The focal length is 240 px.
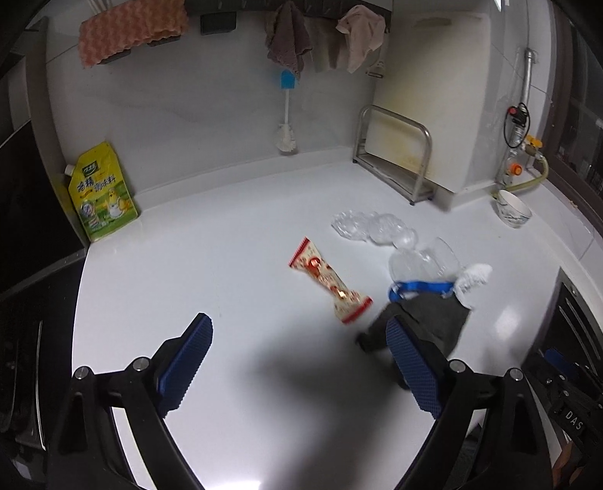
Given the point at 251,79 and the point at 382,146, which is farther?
the point at 382,146

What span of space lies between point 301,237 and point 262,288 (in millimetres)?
112

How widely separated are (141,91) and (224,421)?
0.504 metres

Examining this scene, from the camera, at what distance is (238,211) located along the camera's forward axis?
1.364 feet

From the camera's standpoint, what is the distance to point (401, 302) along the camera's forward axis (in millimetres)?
265

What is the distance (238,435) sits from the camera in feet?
0.544

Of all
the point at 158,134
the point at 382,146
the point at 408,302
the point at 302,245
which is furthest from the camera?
the point at 382,146

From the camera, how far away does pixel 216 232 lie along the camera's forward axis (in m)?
0.372

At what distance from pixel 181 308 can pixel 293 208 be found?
25.6 cm

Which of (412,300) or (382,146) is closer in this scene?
(412,300)

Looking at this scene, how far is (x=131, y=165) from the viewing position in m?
0.355

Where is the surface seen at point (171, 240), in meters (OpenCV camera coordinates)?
(-0.219, -0.009, 0.354)

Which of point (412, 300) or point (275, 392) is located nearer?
point (275, 392)

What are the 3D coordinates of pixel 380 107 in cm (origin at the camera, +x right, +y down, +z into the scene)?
(17.4, -30.7, 44.0)

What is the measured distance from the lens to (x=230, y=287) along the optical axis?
0.295 metres

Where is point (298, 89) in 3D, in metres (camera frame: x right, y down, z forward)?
(-0.005, -0.321, 0.412)

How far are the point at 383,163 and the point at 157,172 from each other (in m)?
0.510

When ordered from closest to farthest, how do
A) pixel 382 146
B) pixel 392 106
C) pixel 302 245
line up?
pixel 302 245
pixel 392 106
pixel 382 146

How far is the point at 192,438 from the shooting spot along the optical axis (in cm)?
15.4

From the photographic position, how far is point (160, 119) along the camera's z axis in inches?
13.14

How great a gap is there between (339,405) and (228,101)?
1.651ft

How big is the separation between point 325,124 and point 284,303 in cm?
42.1

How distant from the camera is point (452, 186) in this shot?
0.365 meters
